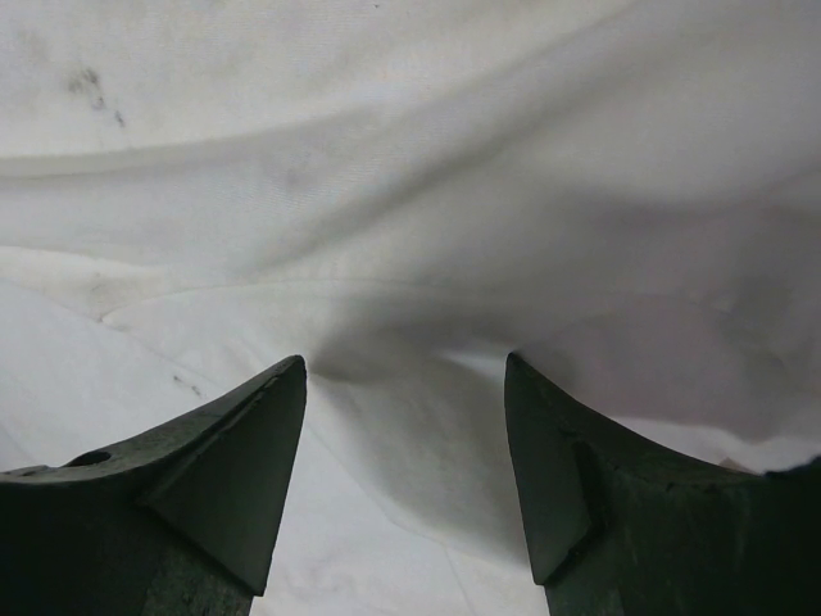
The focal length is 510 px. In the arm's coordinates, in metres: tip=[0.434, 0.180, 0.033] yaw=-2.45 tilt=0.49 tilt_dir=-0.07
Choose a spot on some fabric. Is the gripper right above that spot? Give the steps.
Fabric: at (400, 193)
Where the gripper would land: (420, 342)
Error right in the picture ≈ -0.005 m
Error up in the picture ≈ 0.049 m
Picture right, in the arm's axes = (cos(yaw), sin(yaw)) = (cos(-2.45), sin(-2.45)) = (-0.770, -0.638)
Picture up, in the arm's axes = (-sin(yaw), cos(yaw)) = (0.638, -0.770)
Move = error right · picture right + error up · picture up = -0.005 · (-0.770, -0.638) + 0.049 · (0.638, -0.770) = (0.035, -0.035) m
New position = tip + move = (0.434, 0.180) + (0.035, -0.035) = (0.469, 0.145) m
Distance to move = √(0.035² + (-0.035)²) = 0.049 m
Lined up (within 0.02 m)? 0.049 ≥ 0.02, so no
